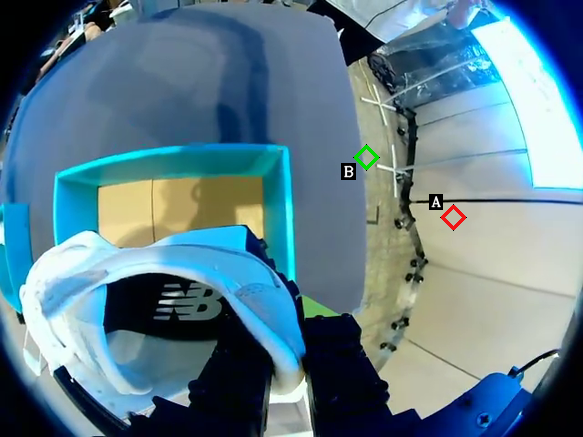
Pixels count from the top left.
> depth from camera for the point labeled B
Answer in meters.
1.35 m
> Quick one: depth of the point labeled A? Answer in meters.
1.00 m
